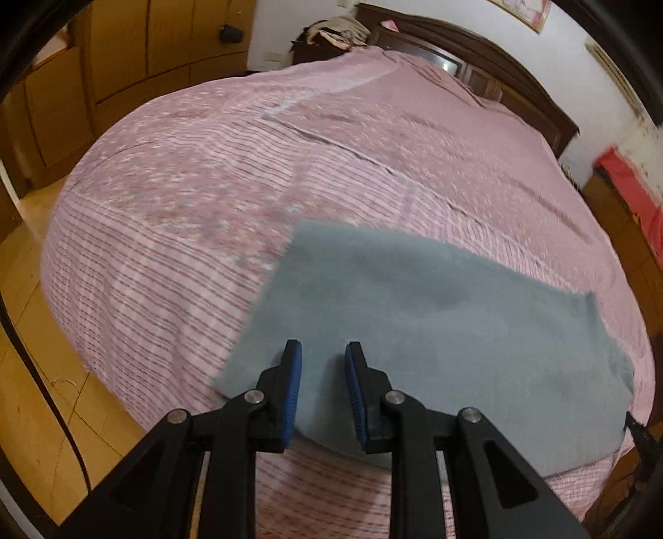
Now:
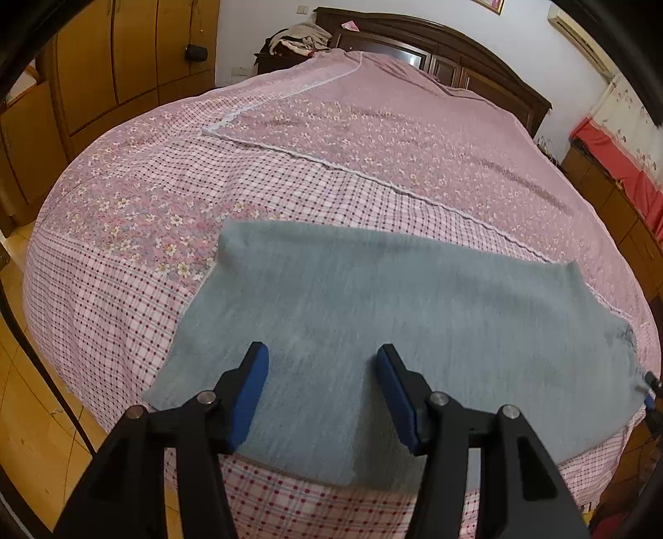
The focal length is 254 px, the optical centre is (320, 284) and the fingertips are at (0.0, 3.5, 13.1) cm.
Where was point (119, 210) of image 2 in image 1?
[173, 184]
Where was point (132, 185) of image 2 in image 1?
[188, 159]
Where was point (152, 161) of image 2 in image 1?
[210, 136]
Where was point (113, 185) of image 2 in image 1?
[165, 156]
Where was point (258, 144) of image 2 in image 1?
[323, 137]
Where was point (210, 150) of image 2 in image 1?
[273, 136]
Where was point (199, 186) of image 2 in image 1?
[263, 171]
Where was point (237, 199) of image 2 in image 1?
[309, 191]
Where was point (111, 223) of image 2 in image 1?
[164, 196]
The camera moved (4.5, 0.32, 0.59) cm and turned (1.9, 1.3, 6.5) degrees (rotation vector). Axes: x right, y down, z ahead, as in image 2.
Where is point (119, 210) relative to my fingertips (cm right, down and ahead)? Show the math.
In image 1: (173, 184)
Lens distortion: too large to triangulate
Depth ≈ 16.5 cm
Right of the camera ≈ -17.7 cm
Down from the camera ≈ -6.5 cm
From the fingertips = (right, down, depth) - fingertips = (-17.7, -6.5, 16.5) - (0.0, 3.5, 13.1) = (-17.7, -10.0, 3.4) cm
If I closed now, would that point be between the fingertips? no
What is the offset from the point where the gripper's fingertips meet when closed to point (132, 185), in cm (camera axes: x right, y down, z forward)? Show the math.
In image 1: (188, 159)
Lens distortion: too large to triangulate
Depth ≈ 17.9 cm
Right of the camera ≈ -17.9 cm
Down from the camera ≈ -9.4 cm
From the fingertips = (right, down, depth) - fingertips = (-17.9, -9.4, 17.9) - (0.0, 3.5, 13.1) = (-17.9, -12.9, 4.8) cm
If I closed now, would that point be between the fingertips? no
